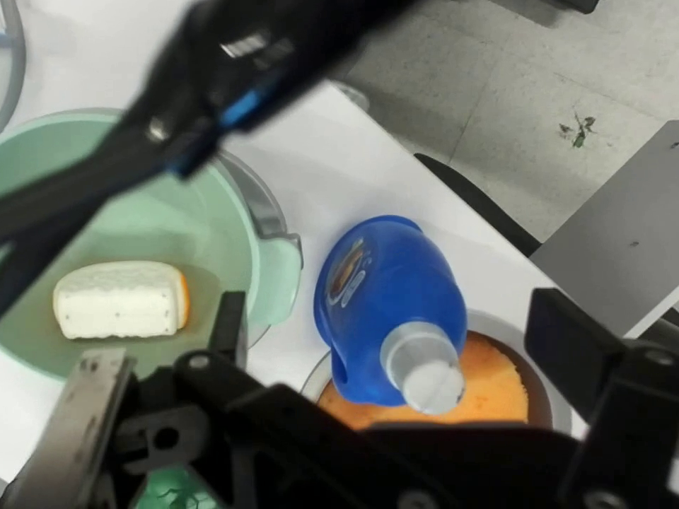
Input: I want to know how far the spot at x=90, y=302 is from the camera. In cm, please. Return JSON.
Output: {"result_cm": 21.6}
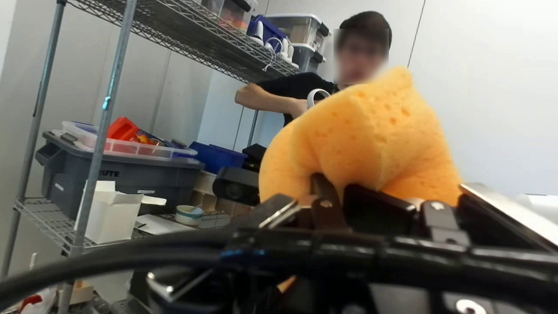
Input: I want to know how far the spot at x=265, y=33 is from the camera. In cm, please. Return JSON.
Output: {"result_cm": 135.8}
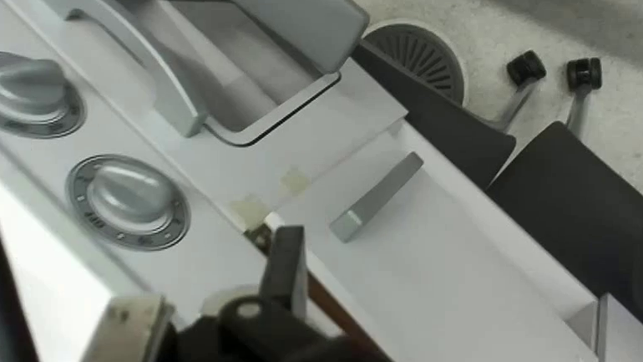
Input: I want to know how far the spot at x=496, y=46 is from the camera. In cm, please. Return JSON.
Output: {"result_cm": 103.2}
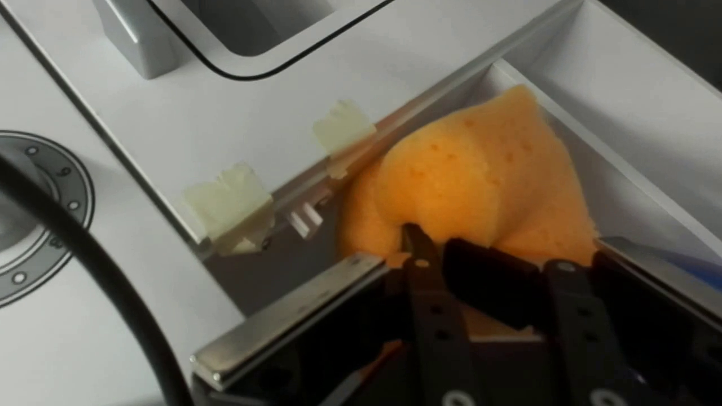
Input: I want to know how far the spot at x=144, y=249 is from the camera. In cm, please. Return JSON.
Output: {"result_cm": 11.9}
